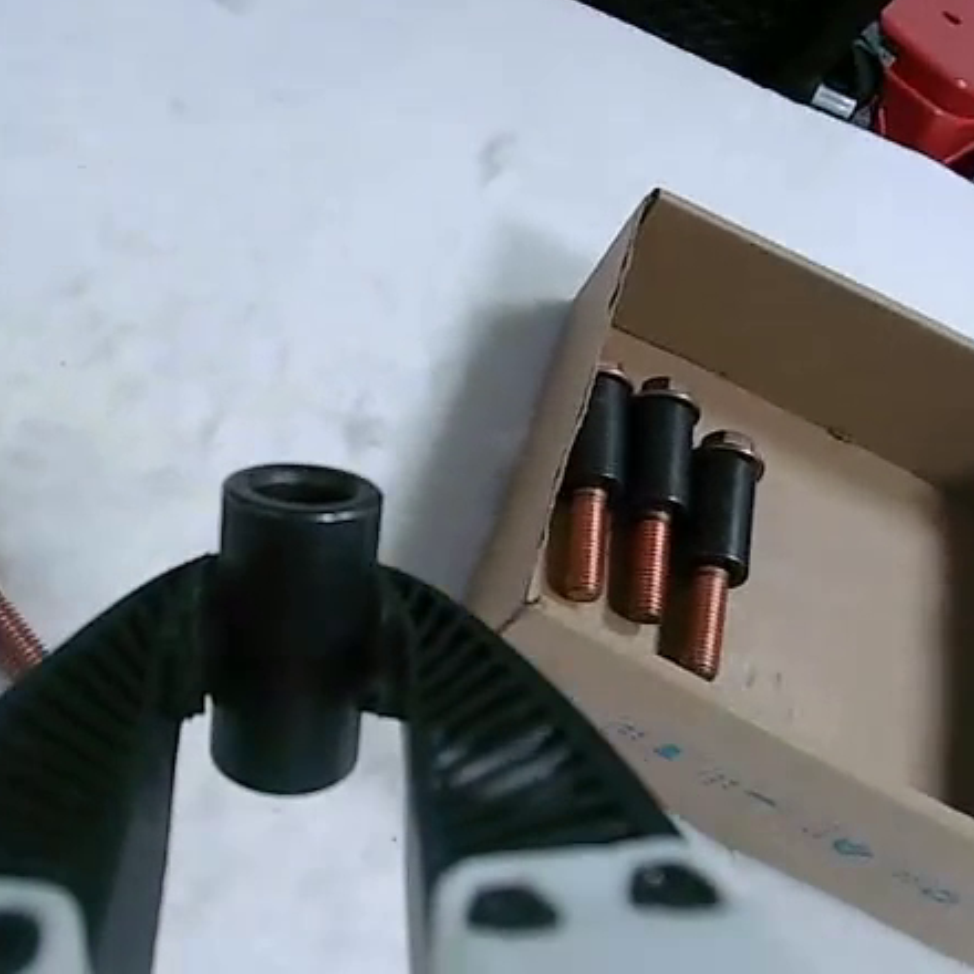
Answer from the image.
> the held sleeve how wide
2.4 cm
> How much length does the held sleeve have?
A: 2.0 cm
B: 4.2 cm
B
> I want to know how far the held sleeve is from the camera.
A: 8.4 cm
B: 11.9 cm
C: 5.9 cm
B
